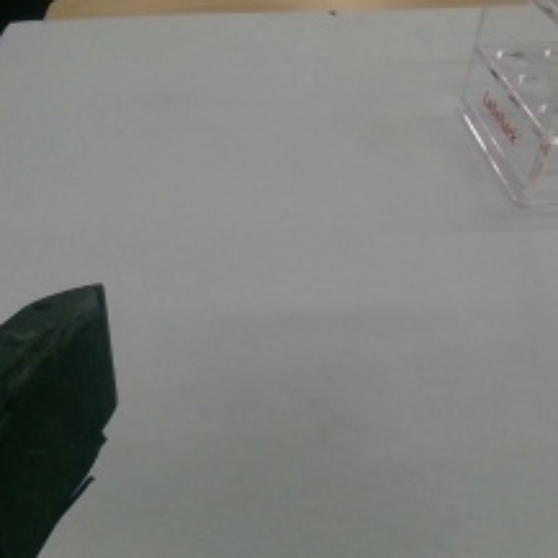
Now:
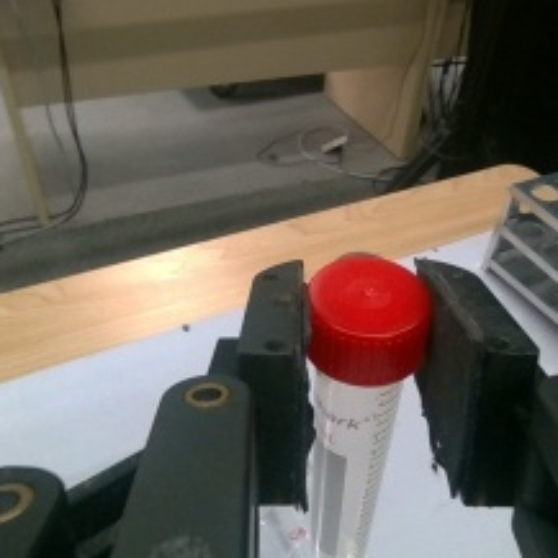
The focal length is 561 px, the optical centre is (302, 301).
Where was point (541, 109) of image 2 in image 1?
out of view
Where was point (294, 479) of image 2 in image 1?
on the gripper
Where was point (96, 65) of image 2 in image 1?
out of view
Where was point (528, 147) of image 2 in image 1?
out of view
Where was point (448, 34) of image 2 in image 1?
out of view
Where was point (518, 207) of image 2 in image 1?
out of view
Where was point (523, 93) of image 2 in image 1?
out of view
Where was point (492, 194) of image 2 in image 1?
out of view
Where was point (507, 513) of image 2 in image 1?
out of view
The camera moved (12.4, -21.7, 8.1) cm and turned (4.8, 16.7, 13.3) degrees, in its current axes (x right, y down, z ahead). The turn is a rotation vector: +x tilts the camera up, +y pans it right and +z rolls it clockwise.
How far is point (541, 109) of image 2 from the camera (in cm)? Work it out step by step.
Match in image 1: out of view, so can't triangulate
Depth ~ 128.1 cm
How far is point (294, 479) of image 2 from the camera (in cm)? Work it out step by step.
Match in image 1: it moves with the camera, so can't triangulate
Depth ~ 8.2 cm
